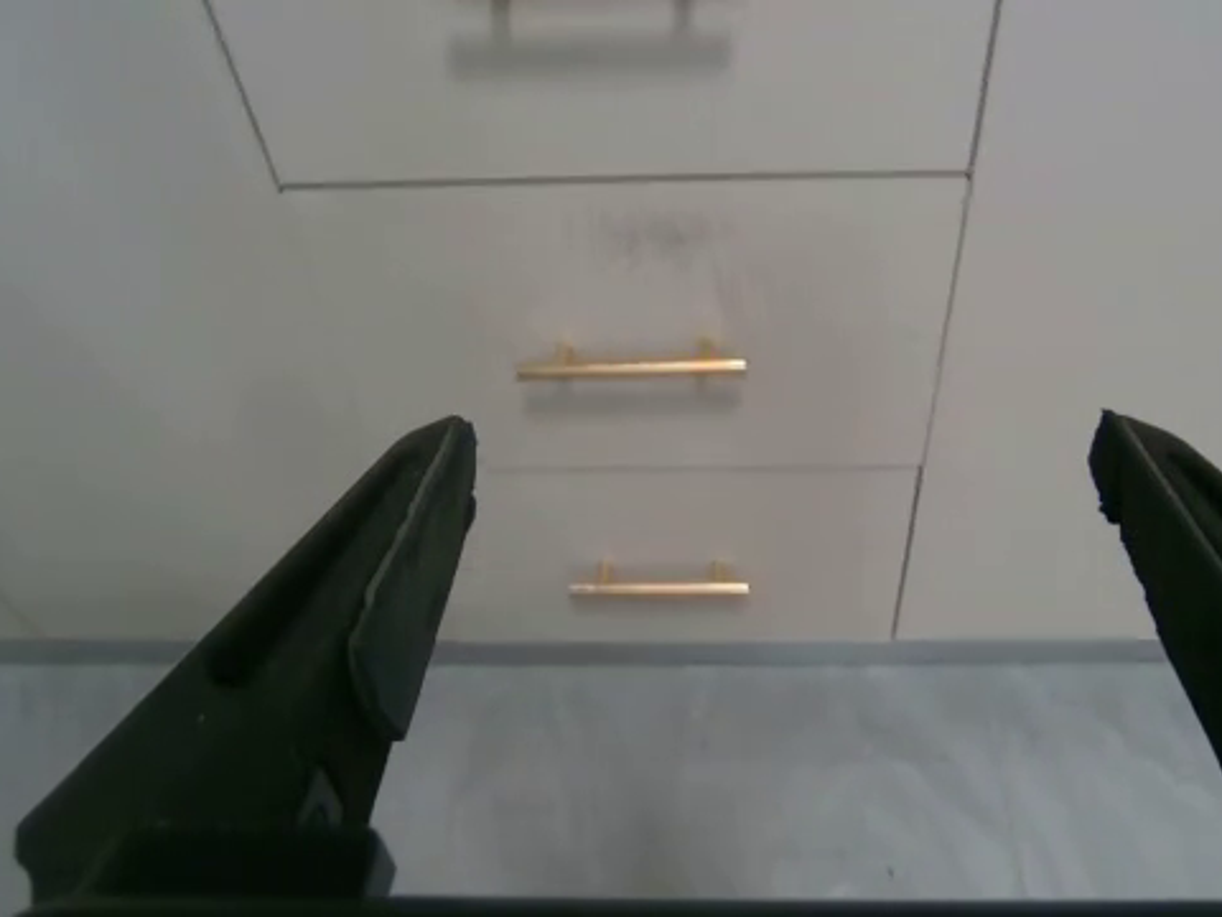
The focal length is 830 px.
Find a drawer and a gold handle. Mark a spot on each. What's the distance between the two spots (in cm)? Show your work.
Drawer: pixel (406, 90), depth ≈ 41.1 cm
Gold handle: pixel (716, 587), depth ≈ 69.0 cm
Offset across the image ≈ 32.7 cm
Depth offset = 69.0 - 41.1 = 27.9 cm
Straight-line distance = √(offset across the image² + depth offset²) = √(32.7² + 27.9²) = 43.0 cm
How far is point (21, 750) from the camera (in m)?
0.758
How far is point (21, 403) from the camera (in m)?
0.564
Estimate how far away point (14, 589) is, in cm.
72.2
